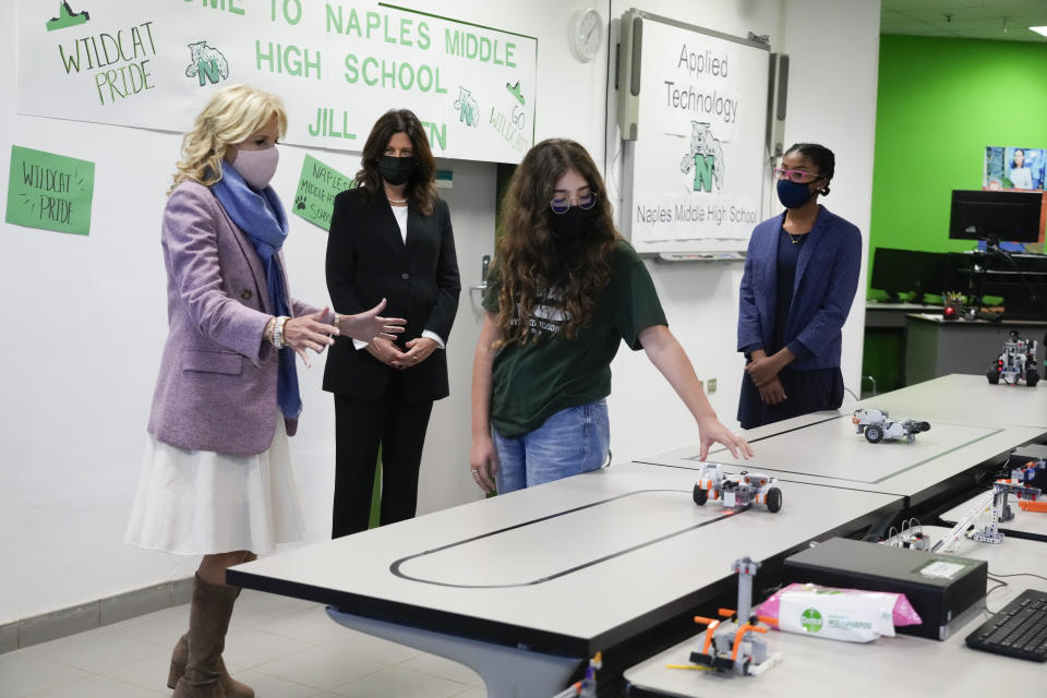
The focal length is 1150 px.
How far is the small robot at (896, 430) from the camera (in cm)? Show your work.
Endpoints: (853, 424), (931, 427)
Real size: about 21.7 cm
Apparent size = sqrt((931 - 853)^2 + (427 - 424)^2) = 78 px
Distance = focal length * real size / apparent size = 1150 * 21.7 / 78 = 319.9 cm
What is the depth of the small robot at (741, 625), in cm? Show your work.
Endpoints: (745, 556), (745, 676)
Real size: about 16.6 cm
Apparent size = 676 - 556 = 120 px
Distance = focal length * real size / apparent size = 1150 * 16.6 / 120 = 159.1 cm
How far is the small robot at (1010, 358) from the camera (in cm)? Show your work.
Endpoints: (1012, 331), (1012, 384)
Real size: about 21.6 cm
Apparent size = 384 - 331 = 53 px
Distance = focal length * real size / apparent size = 1150 * 21.6 / 53 = 468.7 cm
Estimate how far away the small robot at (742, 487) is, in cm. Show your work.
Endpoints: (692, 487), (782, 496)
Real size: about 18.7 cm
Apparent size = sqrt((782 - 692)^2 + (496 - 487)^2) = 90 px
Distance = focal length * real size / apparent size = 1150 * 18.7 / 90 = 238.9 cm
